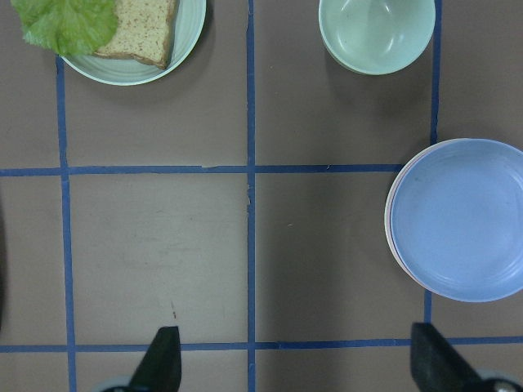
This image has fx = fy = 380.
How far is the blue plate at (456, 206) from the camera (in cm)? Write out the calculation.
Actual size: about 20.5 cm
Edges: (456, 140), (456, 299)
Size in pixels = 299 - 140 = 159 px
Depth = focal length * actual size / size in pixels = 380 * 20.5 / 159 = 49.0 cm
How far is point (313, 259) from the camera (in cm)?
51.8
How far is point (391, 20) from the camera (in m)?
0.48
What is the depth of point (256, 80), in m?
0.49
